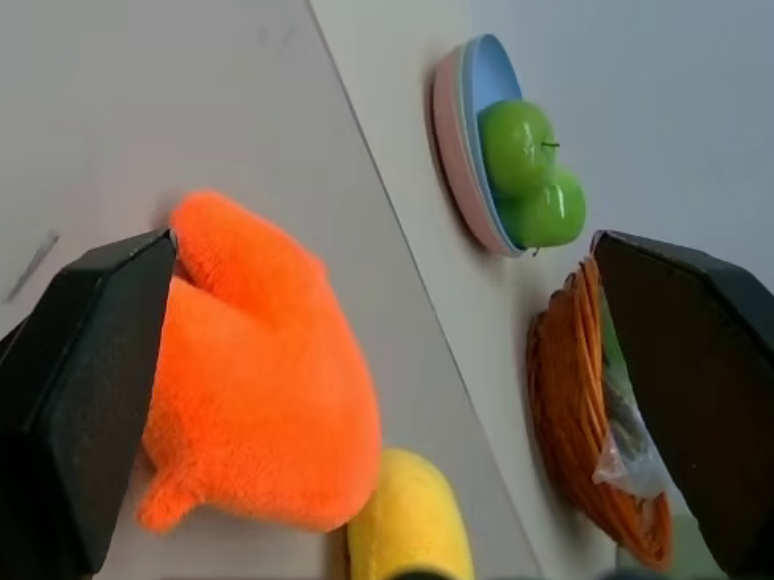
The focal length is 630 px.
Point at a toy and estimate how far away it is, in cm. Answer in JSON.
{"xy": [262, 428], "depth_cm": 17.2}
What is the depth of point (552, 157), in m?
0.47
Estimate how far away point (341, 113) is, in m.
0.35
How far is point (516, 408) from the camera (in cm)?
46.8
